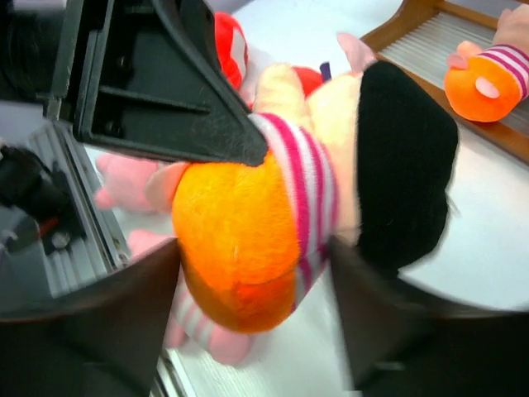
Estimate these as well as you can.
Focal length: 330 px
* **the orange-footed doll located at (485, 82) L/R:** right
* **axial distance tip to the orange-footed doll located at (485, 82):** 0.25m
